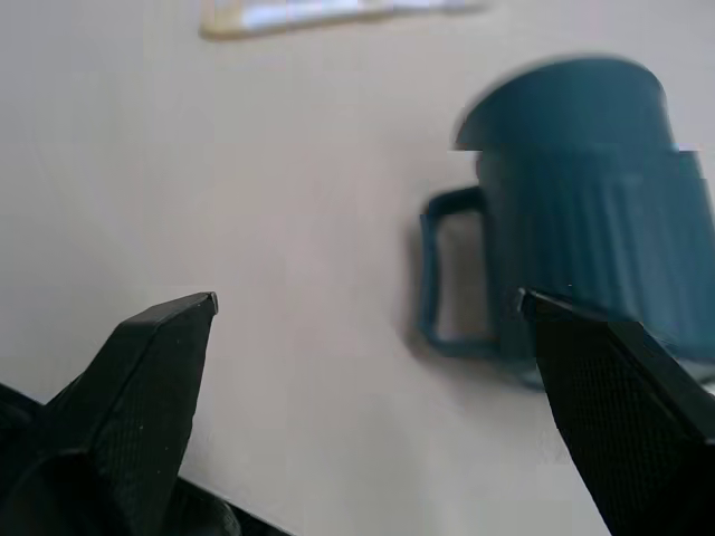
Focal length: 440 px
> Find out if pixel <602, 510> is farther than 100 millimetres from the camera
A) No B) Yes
A
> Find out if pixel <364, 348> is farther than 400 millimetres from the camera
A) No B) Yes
A
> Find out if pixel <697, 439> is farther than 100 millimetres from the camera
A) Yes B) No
B
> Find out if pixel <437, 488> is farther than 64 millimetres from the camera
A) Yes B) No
A
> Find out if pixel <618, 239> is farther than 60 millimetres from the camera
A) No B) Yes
B
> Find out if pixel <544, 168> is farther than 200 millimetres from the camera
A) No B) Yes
A
